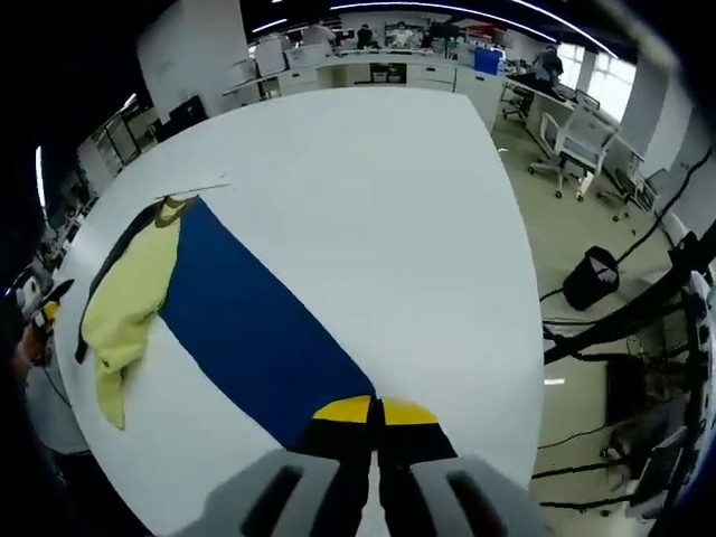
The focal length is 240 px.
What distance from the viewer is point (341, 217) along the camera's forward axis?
248 mm

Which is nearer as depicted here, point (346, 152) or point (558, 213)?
point (346, 152)

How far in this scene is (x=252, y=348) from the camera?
0.18 m

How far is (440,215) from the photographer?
24.4 cm

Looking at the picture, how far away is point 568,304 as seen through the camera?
1.05m

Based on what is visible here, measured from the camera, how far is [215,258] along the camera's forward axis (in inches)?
9.09

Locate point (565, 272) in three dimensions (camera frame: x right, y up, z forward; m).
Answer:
(1.226, 0.087, 1.118)

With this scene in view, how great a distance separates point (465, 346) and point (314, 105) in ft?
2.22

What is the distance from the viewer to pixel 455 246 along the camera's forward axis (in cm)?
22.1

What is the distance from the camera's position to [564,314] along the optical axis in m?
1.02

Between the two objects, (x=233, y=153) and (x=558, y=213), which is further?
(x=558, y=213)

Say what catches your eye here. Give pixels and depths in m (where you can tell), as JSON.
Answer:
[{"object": "blue panel", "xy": [252, 319], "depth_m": 0.192}, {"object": "collar", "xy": [173, 207]}, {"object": "office chair", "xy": [582, 140]}, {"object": "black bin", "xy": [590, 278]}]

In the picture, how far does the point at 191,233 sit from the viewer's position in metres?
0.26

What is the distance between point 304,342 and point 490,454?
17.2 cm

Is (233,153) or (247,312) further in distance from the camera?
(233,153)

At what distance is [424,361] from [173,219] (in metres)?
0.42

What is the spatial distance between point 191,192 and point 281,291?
1.102ft

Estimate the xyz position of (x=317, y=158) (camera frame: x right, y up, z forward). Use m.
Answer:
(-0.085, 0.200, 0.323)
